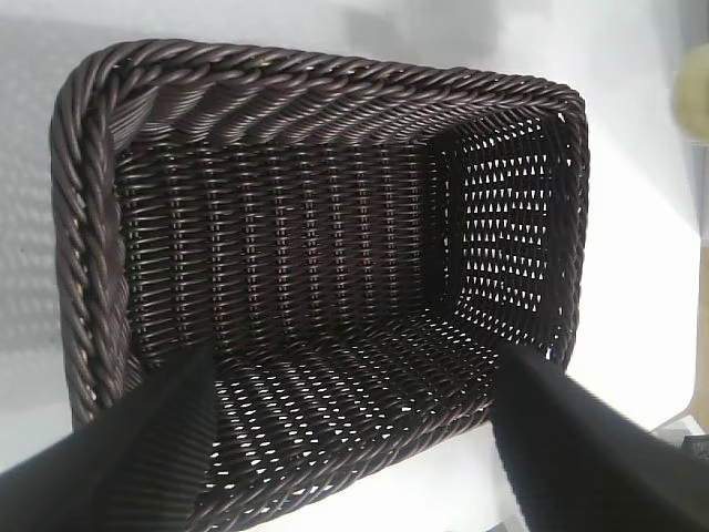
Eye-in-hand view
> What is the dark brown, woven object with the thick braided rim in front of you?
A wicker-style basket
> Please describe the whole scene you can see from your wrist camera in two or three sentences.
A dark brown woven basket with a braided rim fills most of the view, and it is empty. It rests on a pale, whitish surface, with a blurry yellowish object near the upper right edge. My two dark, out-of-focus gripper fingers reach in from the bottom of the picture.
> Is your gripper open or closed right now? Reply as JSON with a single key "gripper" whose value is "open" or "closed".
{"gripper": "open"}
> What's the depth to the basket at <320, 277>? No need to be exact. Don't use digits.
Three hundred forty-two millimetres.
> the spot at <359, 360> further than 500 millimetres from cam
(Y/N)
N.
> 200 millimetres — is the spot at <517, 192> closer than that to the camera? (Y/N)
N.
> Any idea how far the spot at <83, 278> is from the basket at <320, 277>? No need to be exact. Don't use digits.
One hundred seventy millimetres.
